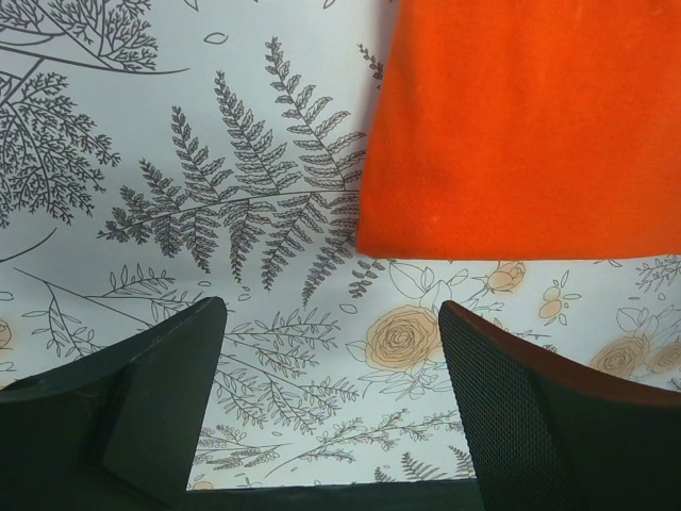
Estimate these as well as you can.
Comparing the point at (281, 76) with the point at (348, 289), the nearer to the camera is the point at (281, 76).
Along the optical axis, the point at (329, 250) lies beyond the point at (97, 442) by ninety-eight millimetres.
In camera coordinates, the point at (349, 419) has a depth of two hundred twenty-four millimetres.
